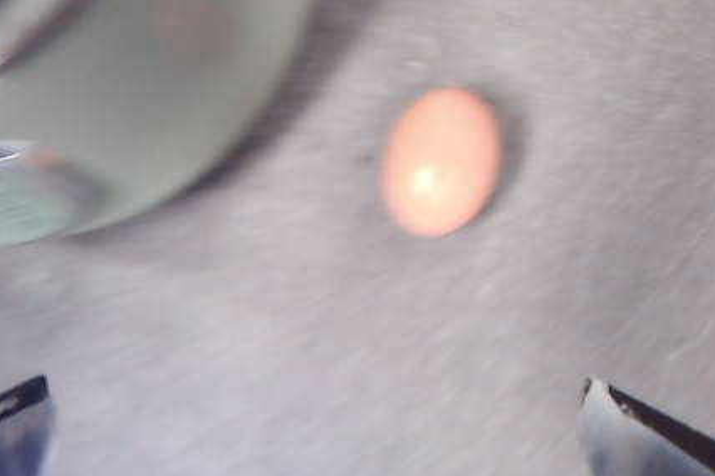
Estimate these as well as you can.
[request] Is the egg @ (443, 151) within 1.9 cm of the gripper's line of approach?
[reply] No
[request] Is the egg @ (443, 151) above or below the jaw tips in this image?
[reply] Above
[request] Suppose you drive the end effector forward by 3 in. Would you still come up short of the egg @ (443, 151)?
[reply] Yes
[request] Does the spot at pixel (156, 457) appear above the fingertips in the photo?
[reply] No
